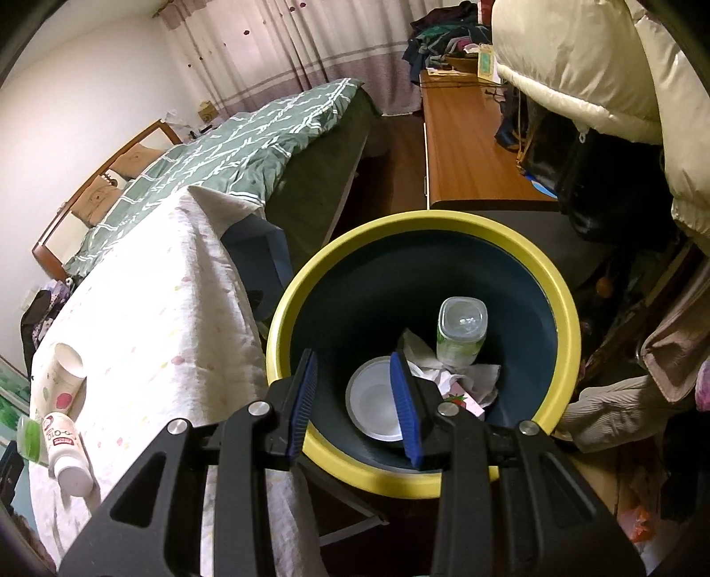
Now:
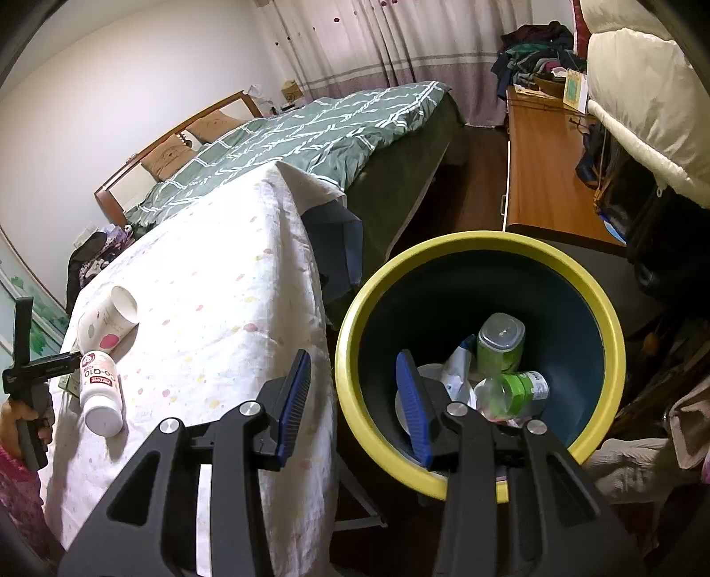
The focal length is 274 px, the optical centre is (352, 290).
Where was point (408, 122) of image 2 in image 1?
[323, 122]
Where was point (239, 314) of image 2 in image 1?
[166, 349]
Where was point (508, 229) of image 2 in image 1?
[432, 207]
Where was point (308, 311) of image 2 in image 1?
[238, 331]
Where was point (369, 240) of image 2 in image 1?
[299, 247]
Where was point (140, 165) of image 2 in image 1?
[70, 214]
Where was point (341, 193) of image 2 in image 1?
[257, 206]
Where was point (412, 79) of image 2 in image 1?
[324, 80]
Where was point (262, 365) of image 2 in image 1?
[194, 395]
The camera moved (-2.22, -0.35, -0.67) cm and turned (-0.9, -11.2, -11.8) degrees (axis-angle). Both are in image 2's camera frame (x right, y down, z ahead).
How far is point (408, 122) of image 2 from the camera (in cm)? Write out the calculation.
Match in image 1: (323, 122)
Lens distortion: too large to triangulate
Estimated depth ≈ 99.2 cm
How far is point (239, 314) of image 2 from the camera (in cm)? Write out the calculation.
Match in image 1: (166, 349)
Lens distortion: too large to triangulate
Estimated depth ≈ 20.0 cm
